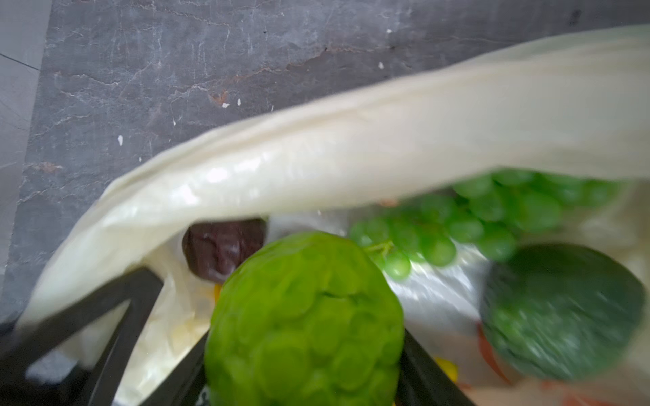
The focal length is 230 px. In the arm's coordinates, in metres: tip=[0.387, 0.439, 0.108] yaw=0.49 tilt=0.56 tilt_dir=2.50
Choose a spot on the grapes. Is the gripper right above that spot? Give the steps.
Grapes: pixel (472, 220)
Going straight down, the gripper lands at: (308, 333)
Offset right in the image ≈ 0.083 m
Offset up in the image ≈ 0.042 m
Image right, in the arm's axes = (cos(yaw), sin(yaw)) = (cos(0.49), sin(0.49)) = (0.882, 0.471)
Image up, in the arm's axes = (-sin(yaw), cos(yaw)) = (-0.471, 0.882)
Move = offset right × image right + offset up × image up = 0.083 × (0.882, 0.471) + 0.042 × (-0.471, 0.882) = (0.053, 0.076) m
New position = tip + move = (0.387, 0.439) + (0.053, 0.076) = (0.440, 0.515) m
Length of the move = √(0.053² + 0.076²) = 0.093 m
Lined up (within 0.02 m)? 0.093 ≥ 0.02, so no
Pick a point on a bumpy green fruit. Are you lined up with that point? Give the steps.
Bumpy green fruit: pixel (305, 323)
Going straight down, the gripper lands at: (308, 333)
Offset right in the image ≈ 0.007 m
Offset up in the image ≈ 0.018 m
Image right, in the arm's axes = (cos(yaw), sin(yaw)) = (cos(0.49), sin(0.49)) = (0.882, 0.471)
Image up, in the arm's axes = (-sin(yaw), cos(yaw)) = (-0.471, 0.882)
Move = offset right × image right + offset up × image up = 0.007 × (0.882, 0.471) + 0.018 × (-0.471, 0.882) = (-0.002, 0.019) m
New position = tip + move = (0.387, 0.439) + (-0.002, 0.019) = (0.385, 0.458) m
Length of the move = √((-0.002)² + 0.019²) = 0.019 m
Lined up (within 0.02 m)? 0.019 < 0.02, so yes
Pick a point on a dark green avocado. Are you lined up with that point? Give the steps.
Dark green avocado: pixel (562, 313)
Going straight down, the gripper lands at: (308, 333)
Offset right in the image ≈ 0.111 m
Offset up in the image ≈ 0.003 m
Image right, in the arm's axes = (cos(yaw), sin(yaw)) = (cos(0.49), sin(0.49)) = (0.882, 0.471)
Image up, in the arm's axes = (-sin(yaw), cos(yaw)) = (-0.471, 0.882)
Move = offset right × image right + offset up × image up = 0.111 × (0.882, 0.471) + 0.003 × (-0.471, 0.882) = (0.096, 0.055) m
New position = tip + move = (0.387, 0.439) + (0.096, 0.055) = (0.483, 0.494) m
Length of the move = √(0.096² + 0.055²) = 0.111 m
Lined up (within 0.02 m)? 0.111 ≥ 0.02, so no
